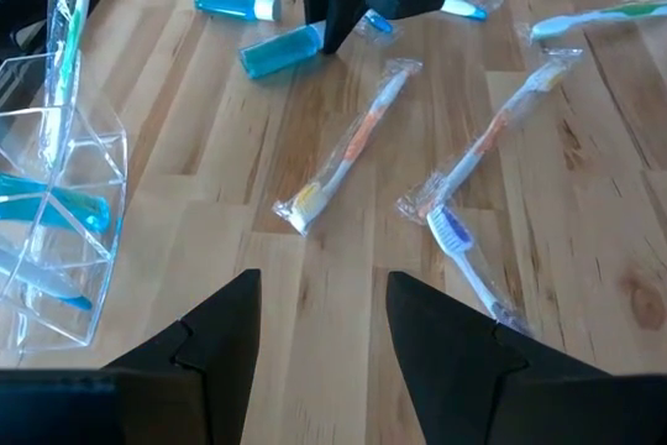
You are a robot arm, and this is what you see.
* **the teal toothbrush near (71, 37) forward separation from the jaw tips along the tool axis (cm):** 18.2
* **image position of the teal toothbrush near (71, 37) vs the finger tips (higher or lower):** higher
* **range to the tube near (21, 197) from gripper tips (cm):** 20.5
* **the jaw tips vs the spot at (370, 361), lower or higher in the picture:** higher
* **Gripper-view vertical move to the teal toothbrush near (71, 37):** up
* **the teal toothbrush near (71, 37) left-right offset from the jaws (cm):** left: 15.0
